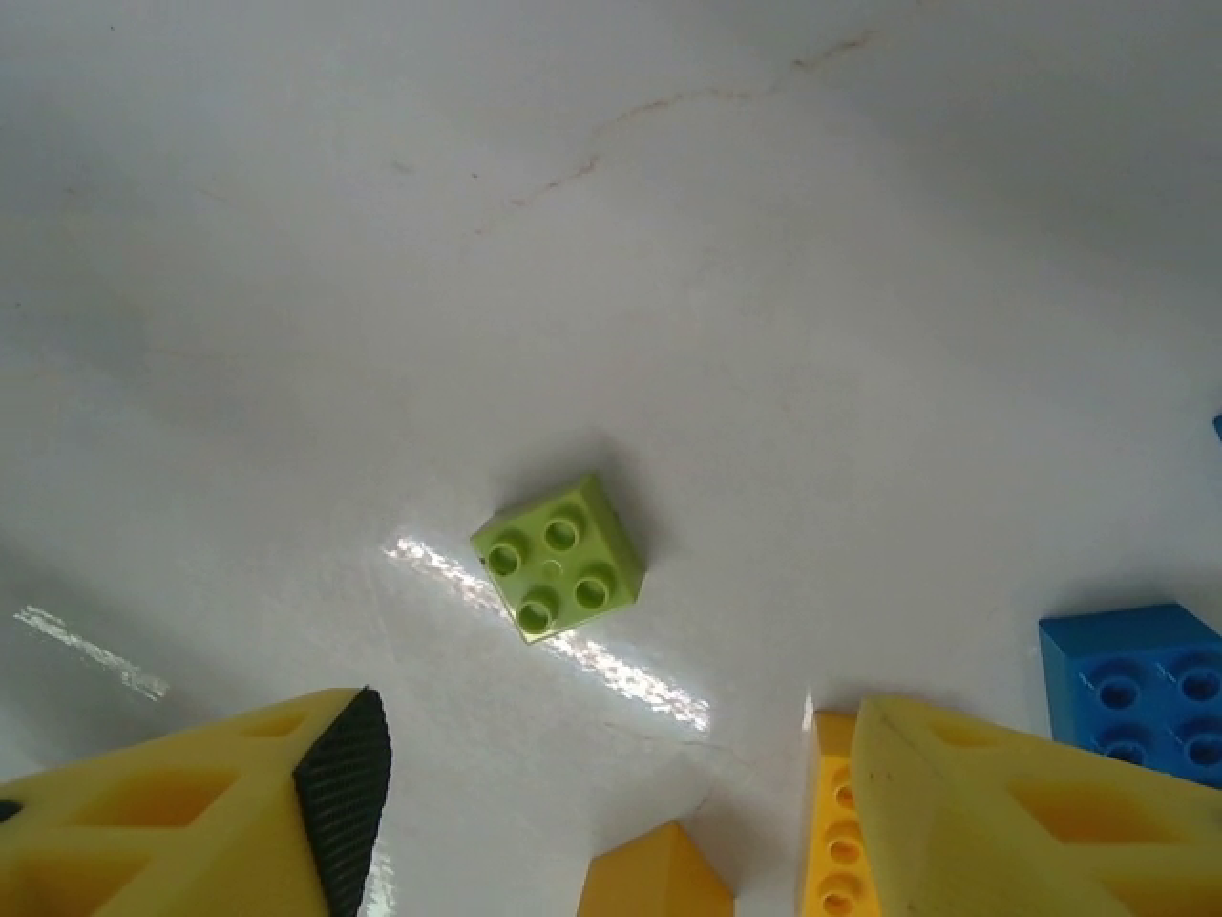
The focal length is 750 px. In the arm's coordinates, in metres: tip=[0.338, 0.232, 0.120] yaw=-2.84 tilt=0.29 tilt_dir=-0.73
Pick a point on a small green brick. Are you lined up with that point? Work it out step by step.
Small green brick: at (558, 554)
Where the gripper would land: (676, 501)
Error right in the picture ≈ -0.027 m
Error up in the picture ≈ -0.010 m
Picture right, in the arm's axes = (cos(yaw), sin(yaw)) = (cos(-2.84), sin(-2.84)) = (-0.955, -0.297)
Picture up, in the arm's axes = (-sin(yaw), cos(yaw)) = (0.297, -0.955)
Move = error right · picture right + error up · picture up = -0.027 · (-0.955, -0.297) + (-0.010) · (0.297, -0.955) = (0.023, 0.018) m
New position = tip + move = (0.338, 0.232) + (0.023, 0.018) = (0.361, 0.250) m
Length of the move = √(0.023² + 0.018²) = 0.029 m
Lined up (within 0.02 m)? 0.029 ≥ 0.02, so no
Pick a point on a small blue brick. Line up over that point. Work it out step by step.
Small blue brick: at (1135, 673)
Where the gripper would land: (676, 501)
Error right in the picture ≈ 0.104 m
Error up in the picture ≈ -0.029 m
Picture right, in the arm's axes = (cos(yaw), sin(yaw)) = (cos(-2.84), sin(-2.84)) = (-0.955, -0.297)
Picture up, in the arm's axes = (-sin(yaw), cos(yaw)) = (0.297, -0.955)
Move = error right · picture right + error up · picture up = 0.104 · (-0.955, -0.297) + (-0.029) · (0.297, -0.955) = (-0.108, -0.003) m
New position = tip + move = (0.338, 0.232) + (-0.108, -0.003) = (0.230, 0.229) m
Length of the move = √((-0.108)² + (-0.003)²) = 0.108 m
Lined up before moving (within 0.02 m)? 0.108 ≥ 0.02, so no
